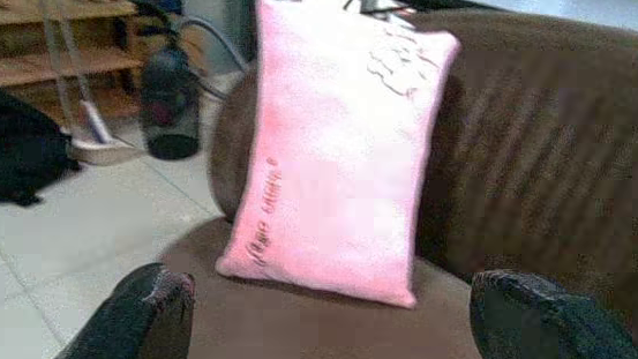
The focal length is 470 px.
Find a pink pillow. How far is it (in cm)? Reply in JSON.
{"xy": [329, 150], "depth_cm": 57.9}
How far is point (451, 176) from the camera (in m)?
0.688
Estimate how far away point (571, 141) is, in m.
0.591
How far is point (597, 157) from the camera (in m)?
0.571
